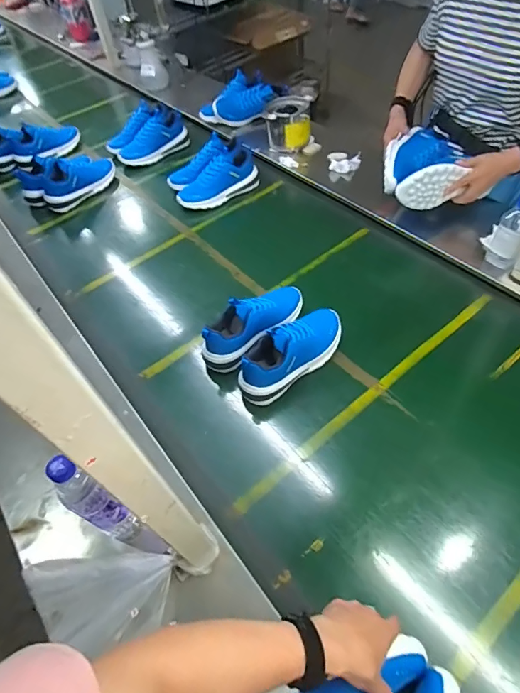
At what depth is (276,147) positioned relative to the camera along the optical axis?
1.385 m

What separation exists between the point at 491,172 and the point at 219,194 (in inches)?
28.15

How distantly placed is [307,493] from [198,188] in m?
0.926

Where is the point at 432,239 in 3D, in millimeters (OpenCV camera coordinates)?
(484, -300, 1171)

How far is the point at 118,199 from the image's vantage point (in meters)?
1.336

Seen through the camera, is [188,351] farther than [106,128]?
No

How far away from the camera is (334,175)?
1.283 metres

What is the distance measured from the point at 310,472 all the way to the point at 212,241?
3.121ft

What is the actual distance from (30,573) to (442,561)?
62.2 centimetres

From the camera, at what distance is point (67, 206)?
1331 millimetres

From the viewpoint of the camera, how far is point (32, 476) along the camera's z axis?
0.734 m

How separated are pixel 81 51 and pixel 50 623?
258.8 cm

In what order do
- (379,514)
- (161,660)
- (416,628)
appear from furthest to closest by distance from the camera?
(379,514)
(416,628)
(161,660)

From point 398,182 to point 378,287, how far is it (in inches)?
9.86

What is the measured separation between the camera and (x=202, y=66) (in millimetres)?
2280

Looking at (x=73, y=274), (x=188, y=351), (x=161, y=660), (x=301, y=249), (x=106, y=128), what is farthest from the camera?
(x=106, y=128)

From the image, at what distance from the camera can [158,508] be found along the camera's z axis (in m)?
0.418

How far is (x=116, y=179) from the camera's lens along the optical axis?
1410 mm

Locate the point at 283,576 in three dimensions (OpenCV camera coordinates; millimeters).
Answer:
(35, 349, 631)

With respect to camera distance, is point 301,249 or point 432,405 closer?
point 432,405

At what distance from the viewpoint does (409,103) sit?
1099 millimetres

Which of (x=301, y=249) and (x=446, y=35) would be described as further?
(x=301, y=249)

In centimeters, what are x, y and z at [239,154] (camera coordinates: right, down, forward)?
(-6.2, -56.9, 123.3)
